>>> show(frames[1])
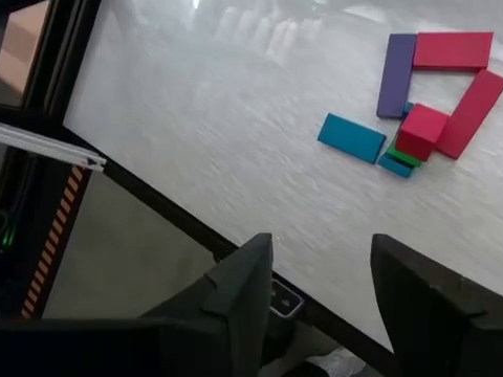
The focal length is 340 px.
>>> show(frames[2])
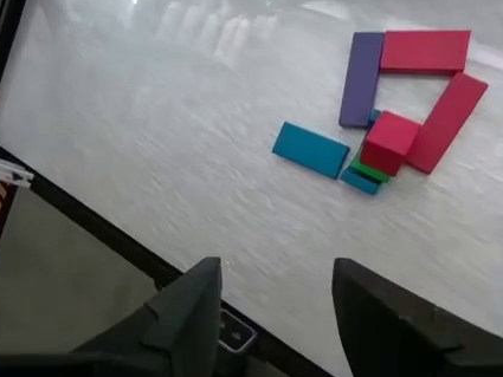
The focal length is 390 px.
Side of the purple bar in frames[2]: right.
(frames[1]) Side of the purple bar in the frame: right.
